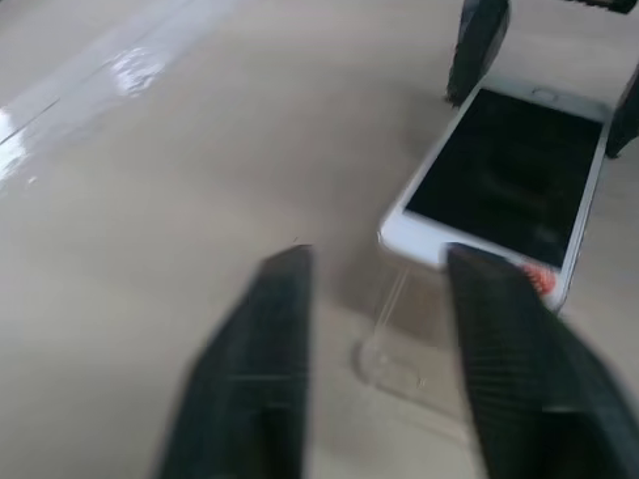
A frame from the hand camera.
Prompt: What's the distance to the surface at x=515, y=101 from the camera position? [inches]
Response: Approx. 8.6 inches.

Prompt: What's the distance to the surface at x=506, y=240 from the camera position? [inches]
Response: Approx. 6.0 inches.

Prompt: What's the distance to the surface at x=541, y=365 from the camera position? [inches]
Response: Approx. 2.6 inches.

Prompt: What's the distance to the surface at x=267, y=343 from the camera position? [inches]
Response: Approx. 2.7 inches.

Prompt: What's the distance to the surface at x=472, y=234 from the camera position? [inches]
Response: Approx. 6.1 inches.

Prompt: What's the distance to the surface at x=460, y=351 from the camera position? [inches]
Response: Approx. 3.4 inches.

